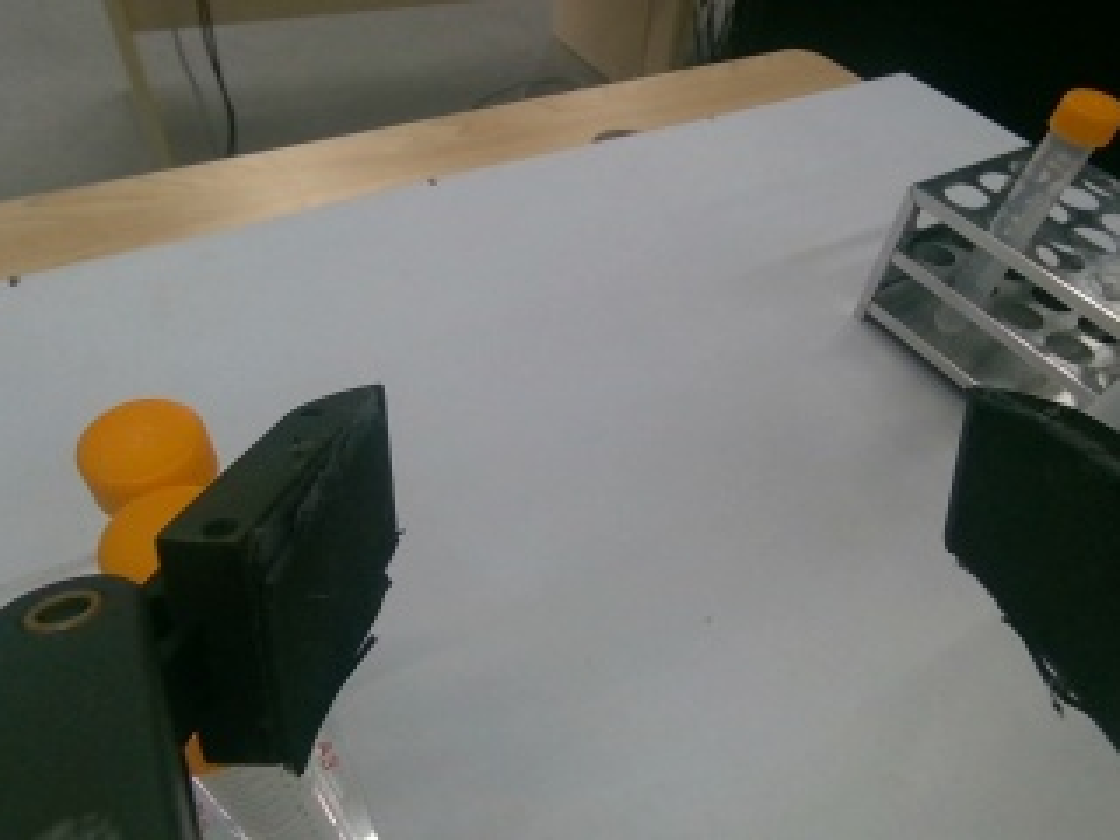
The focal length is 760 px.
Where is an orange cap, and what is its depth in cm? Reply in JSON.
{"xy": [1086, 117], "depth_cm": 25.7}
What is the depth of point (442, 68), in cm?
200.9
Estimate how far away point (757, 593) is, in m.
0.261
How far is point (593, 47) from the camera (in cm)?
202.0
